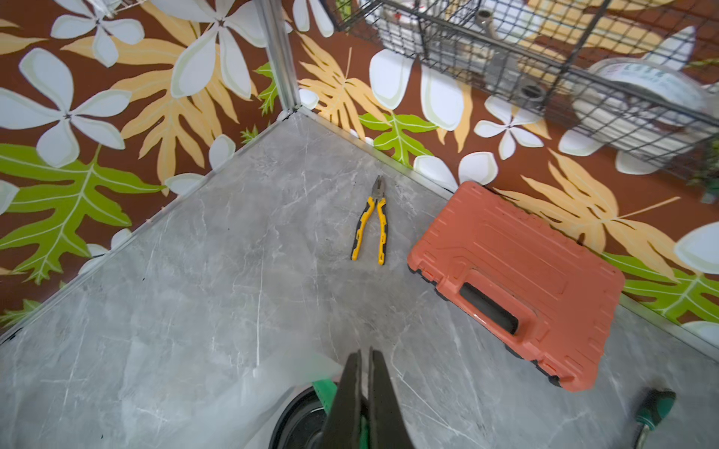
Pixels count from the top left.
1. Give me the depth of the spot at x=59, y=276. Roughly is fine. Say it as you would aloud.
Forty-five centimetres
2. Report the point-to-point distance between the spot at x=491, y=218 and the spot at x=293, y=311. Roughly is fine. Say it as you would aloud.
Thirty-five centimetres
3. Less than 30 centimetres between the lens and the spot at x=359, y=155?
No
